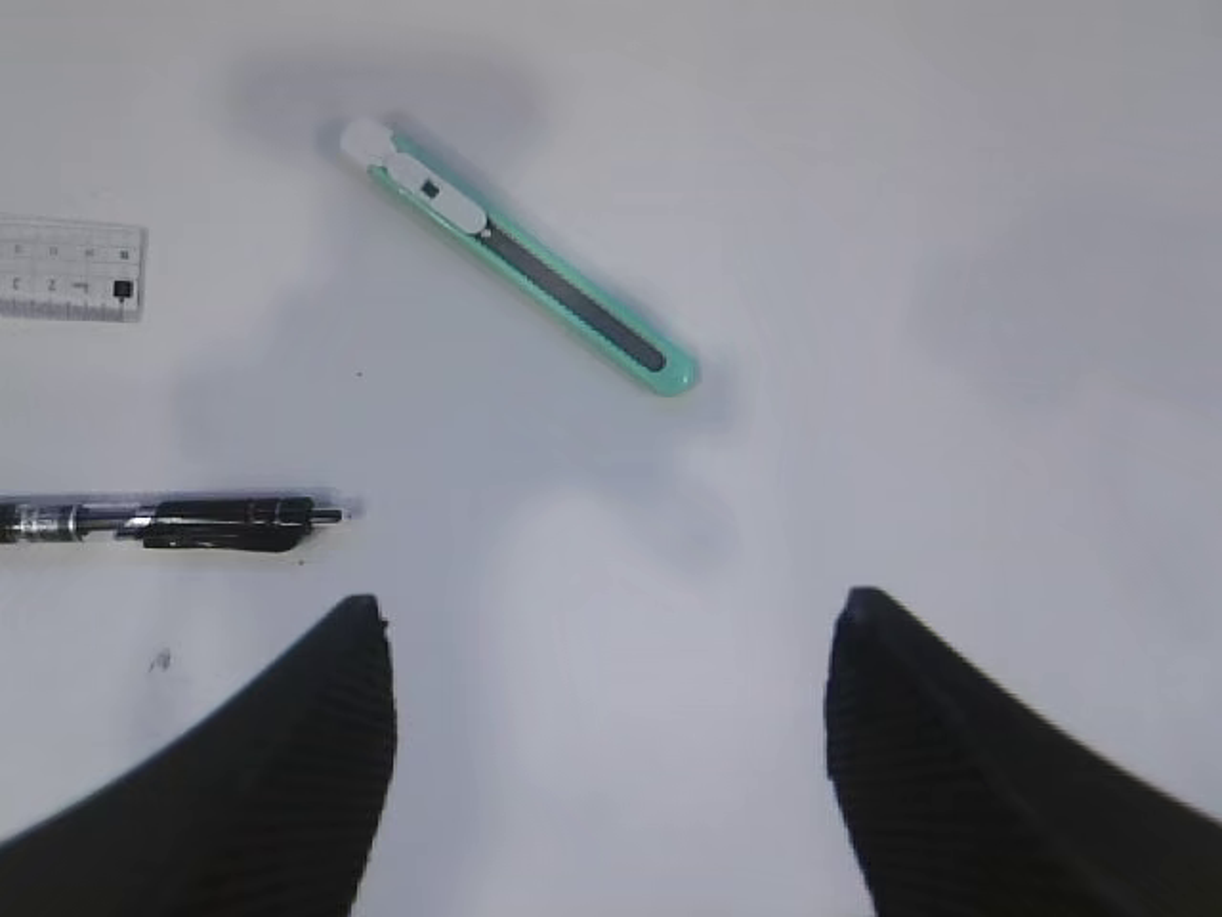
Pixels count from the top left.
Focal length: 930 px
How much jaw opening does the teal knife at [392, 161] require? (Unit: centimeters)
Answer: Something like 1.5 cm.
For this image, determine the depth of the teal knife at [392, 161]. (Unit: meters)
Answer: Estimated at 0.280 m.
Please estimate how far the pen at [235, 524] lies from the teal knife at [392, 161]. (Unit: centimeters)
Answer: Somewhere around 11.6 cm.
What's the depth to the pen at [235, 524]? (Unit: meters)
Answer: I'd say 0.274 m.
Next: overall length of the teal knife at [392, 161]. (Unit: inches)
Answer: Roughly 5.1 in at its longest.
